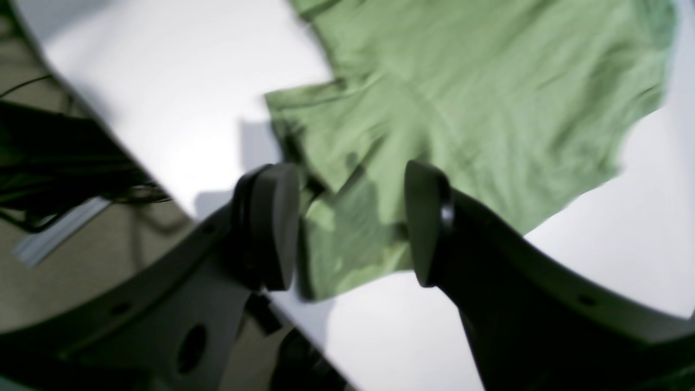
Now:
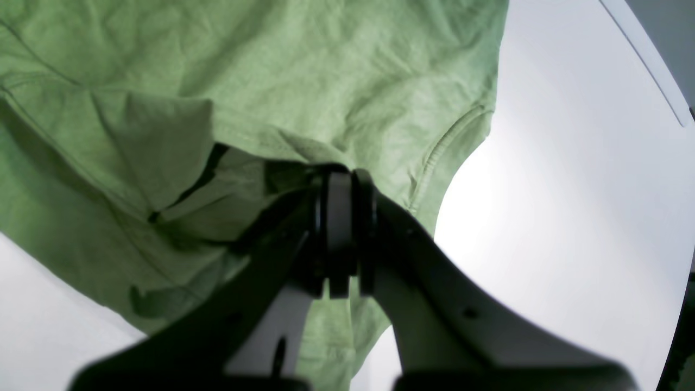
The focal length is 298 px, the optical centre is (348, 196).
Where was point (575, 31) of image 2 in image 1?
out of view
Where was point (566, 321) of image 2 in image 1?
[652, 259]
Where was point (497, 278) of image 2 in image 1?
[633, 204]
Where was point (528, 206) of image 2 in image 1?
[665, 168]
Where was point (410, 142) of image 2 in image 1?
[638, 82]
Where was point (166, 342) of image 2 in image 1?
on the gripper
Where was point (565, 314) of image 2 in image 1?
[654, 254]
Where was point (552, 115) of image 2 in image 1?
out of view
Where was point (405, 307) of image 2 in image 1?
on the gripper
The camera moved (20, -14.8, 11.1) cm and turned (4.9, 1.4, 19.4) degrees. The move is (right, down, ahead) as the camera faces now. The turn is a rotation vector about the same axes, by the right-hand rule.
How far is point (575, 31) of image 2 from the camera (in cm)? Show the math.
Same point in image 1: out of view, so can't triangulate
Depth by eye ≈ 34.6 cm
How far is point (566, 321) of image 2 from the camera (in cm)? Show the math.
Same point in image 1: (652, 259)
Lens distortion: small
With the camera's turn undone = (652, 259) rotated by (-4.9, -1.4, -19.4) degrees = (647, 181)
Parallax in y = 181 - 321 = -140 px
Pixels from centre = 181 - 196 = -15 px
Depth = (focal length * move down - pixels from centre * move ahead) / parallax = (298 * (-14.8) - (-15) * 11.1) / (-140) = (-4410.4 - (-166.5)) / (-140) = -4243.9 / (-140) = 30.3 cm
